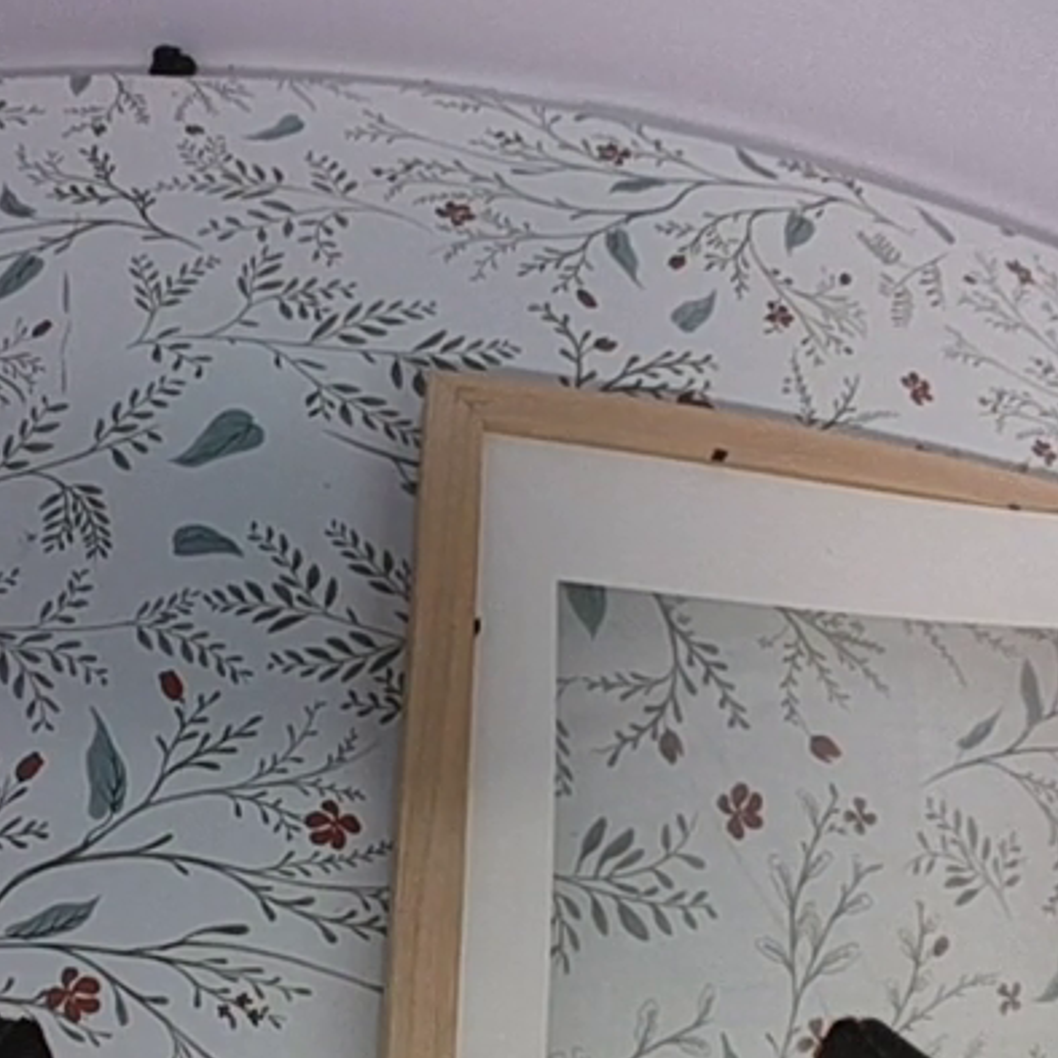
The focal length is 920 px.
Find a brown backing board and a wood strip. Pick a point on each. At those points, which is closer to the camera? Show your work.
Brown backing board: at (479, 406), depth ~ 28.7 cm
Wood strip: at (425, 927), depth ~ 22.9 cm
Depths: 22.9 < 28.7
Answer: wood strip
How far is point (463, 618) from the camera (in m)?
0.26
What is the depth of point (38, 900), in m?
0.24
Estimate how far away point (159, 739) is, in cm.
26.1
